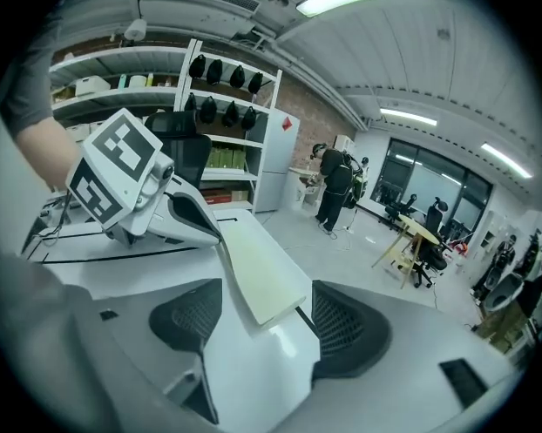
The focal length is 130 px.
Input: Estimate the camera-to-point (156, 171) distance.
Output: roughly 0.111 meters
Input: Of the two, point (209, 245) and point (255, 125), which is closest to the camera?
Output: point (209, 245)
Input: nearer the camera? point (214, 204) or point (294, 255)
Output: point (294, 255)
